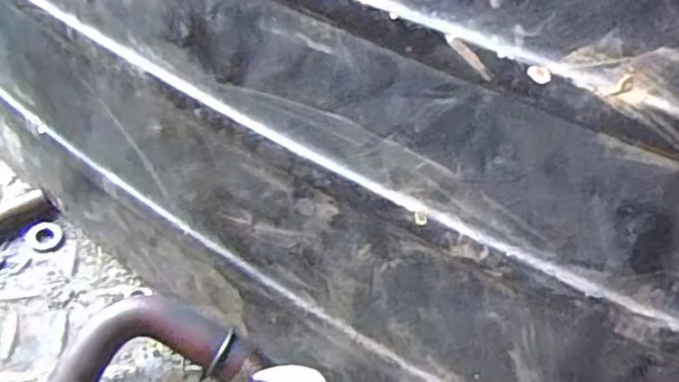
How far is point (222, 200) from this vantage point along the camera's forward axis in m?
0.24

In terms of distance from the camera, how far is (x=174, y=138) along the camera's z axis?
0.24 meters

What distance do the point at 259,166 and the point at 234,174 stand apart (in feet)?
0.05

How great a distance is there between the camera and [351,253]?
21.1cm

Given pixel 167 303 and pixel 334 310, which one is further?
pixel 167 303

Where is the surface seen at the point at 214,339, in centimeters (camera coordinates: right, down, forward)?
(-4.7, 5.6, 25.8)

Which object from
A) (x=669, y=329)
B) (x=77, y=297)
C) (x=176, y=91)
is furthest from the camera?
(x=77, y=297)

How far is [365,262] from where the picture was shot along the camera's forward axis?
21.0 cm

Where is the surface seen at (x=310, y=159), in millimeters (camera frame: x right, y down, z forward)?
(-8, -9, 199)

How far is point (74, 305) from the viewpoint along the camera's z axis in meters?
0.30

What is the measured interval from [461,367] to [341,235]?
0.05m

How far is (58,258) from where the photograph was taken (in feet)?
1.03

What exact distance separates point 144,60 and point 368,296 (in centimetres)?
10.5

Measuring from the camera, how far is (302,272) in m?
0.23

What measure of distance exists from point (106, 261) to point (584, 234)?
0.22 meters

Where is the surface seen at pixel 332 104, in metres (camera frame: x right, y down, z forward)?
(-0.002, -0.023, 0.187)

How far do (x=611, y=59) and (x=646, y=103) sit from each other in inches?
0.45

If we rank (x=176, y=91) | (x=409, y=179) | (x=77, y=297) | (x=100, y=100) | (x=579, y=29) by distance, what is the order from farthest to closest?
(x=77, y=297), (x=100, y=100), (x=176, y=91), (x=409, y=179), (x=579, y=29)

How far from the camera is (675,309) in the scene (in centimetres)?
16.1

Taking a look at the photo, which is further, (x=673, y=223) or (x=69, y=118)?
(x=69, y=118)

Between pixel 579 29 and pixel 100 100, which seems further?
pixel 100 100

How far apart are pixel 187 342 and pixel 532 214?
146 mm

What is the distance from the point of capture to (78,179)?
29.5cm
